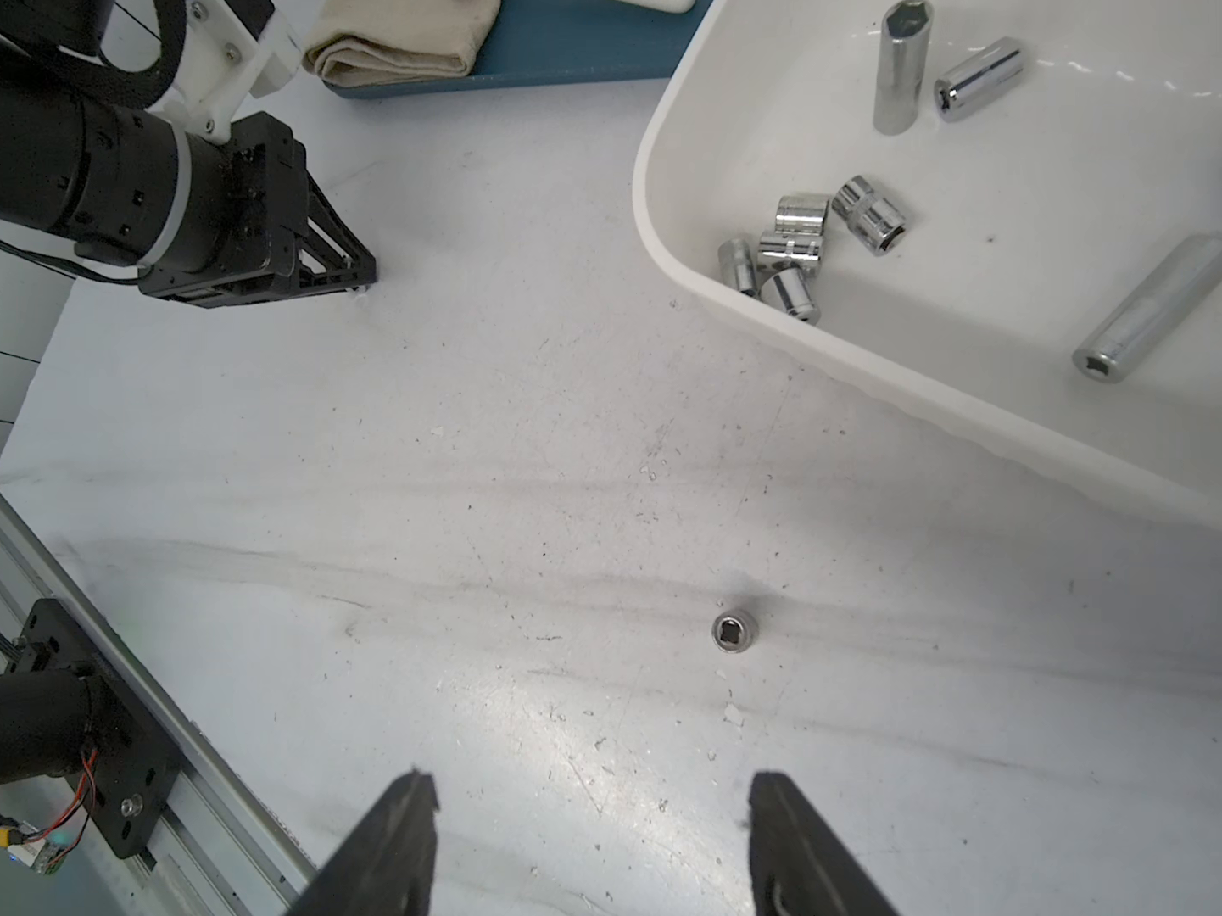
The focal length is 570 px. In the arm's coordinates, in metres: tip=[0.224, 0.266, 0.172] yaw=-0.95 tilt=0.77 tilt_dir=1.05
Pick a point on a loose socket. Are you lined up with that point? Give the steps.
Loose socket: pixel (736, 633)
Where the gripper would land if lowered straight down: (738, 694)
Offset right in the picture ≈ 0.003 m
Offset up in the picture ≈ 0.023 m
Picture right, in the arm's axes = (cos(yaw), sin(yaw)) = (cos(-0.95), sin(-0.95)) = (0.582, -0.813)
Picture up, in the arm's axes = (-sin(yaw), cos(yaw)) = (0.813, 0.582)
Move = offset right × picture right + offset up × picture up = 0.003 × (0.582, -0.813) + 0.023 × (0.813, 0.582) = (0.020, 0.011) m
Target = tip + move = (0.224, 0.266) + (0.020, 0.011) = (0.244, 0.277) m
Distance to move = √(0.020² + 0.011²) = 0.023 m
Lined up (within 0.02 m)? 0.023 ≥ 0.02, so no
